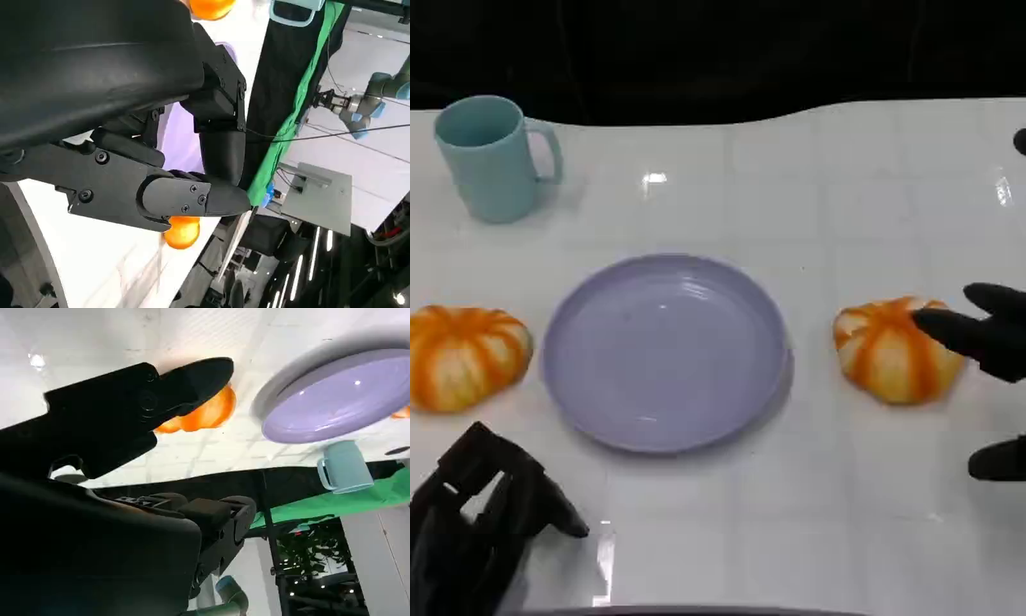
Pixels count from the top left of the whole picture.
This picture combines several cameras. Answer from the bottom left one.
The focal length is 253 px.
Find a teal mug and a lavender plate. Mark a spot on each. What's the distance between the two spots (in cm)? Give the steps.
Teal mug: at (342, 469), depth: about 49.9 cm
Lavender plate: at (339, 394), depth: about 32.1 cm
Difference in the image plane: about 14.3 cm
Depth difference = 49.9 - 32.1 = 17.8 cm
Straight-line distance = sqrt(difference in the image plane^2 + depth difference^2) = sqrt(14.3^2 + 17.8^2) = 22.8 cm
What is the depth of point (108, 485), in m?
0.56
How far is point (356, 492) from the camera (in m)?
0.95
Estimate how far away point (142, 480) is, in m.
0.57
